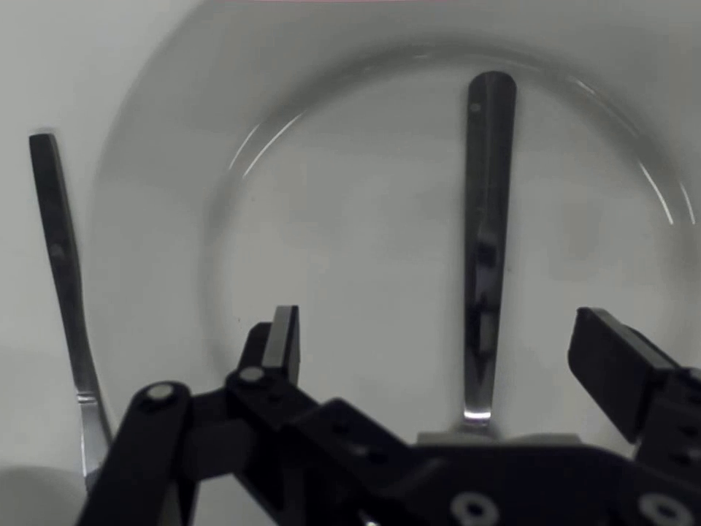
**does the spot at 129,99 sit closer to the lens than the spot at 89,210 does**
yes

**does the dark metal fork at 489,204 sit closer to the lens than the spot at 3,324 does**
yes

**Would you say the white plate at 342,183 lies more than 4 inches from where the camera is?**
yes

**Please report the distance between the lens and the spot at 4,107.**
The photo places the spot at 4,107 at a depth of 8.1 inches.

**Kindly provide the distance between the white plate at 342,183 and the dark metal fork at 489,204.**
The distance separating the white plate at 342,183 and the dark metal fork at 489,204 is roughly 2.2 inches.

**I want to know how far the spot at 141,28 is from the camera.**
Judging by eye, the spot at 141,28 is 7.7 inches from the camera.

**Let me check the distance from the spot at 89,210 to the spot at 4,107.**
The segment joining the spot at 89,210 and the spot at 4,107 has a length of 2.2 inches.

